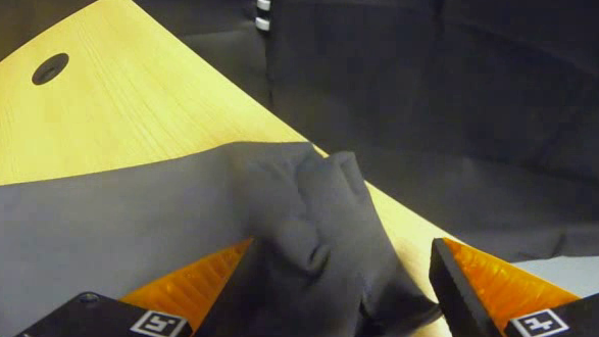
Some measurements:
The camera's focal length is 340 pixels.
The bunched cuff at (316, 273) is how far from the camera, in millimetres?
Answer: 161 mm.
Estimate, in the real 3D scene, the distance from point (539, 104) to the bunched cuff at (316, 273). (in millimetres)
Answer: 504 mm.
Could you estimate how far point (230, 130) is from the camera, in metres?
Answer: 0.221 m.
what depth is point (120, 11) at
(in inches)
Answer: 13.3 in.
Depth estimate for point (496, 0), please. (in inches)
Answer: 12.8 in.
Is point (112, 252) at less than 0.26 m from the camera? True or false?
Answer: True.
